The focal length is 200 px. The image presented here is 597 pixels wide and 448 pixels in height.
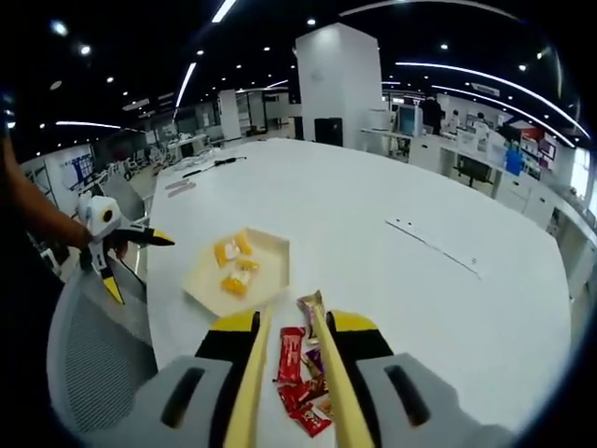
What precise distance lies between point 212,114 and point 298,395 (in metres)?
7.19

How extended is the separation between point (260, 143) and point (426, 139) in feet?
6.10

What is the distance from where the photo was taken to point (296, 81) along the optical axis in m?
3.08

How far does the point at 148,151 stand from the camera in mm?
4958

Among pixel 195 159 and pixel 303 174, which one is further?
pixel 195 159

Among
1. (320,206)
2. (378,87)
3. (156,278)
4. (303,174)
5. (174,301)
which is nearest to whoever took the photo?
(174,301)

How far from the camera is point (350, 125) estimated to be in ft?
8.49

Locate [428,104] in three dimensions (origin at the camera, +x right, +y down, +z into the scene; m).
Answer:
(2.777, -2.550, 2.791)

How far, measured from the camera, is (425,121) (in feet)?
9.32

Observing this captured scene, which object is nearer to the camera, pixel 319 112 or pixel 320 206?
pixel 320 206

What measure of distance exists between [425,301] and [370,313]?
105 millimetres

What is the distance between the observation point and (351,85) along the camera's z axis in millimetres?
2301

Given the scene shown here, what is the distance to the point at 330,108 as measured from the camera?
262.6 centimetres

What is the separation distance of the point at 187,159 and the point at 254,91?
226.86 inches

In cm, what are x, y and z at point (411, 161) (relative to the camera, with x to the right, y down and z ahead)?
(138.0, -76.5, 194.7)

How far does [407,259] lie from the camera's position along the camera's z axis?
1.159ft

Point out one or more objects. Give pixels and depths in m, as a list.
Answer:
- tray [264,277]: 0.344 m
- snacks [291,357]: 0.211 m

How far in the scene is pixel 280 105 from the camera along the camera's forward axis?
227.60 inches
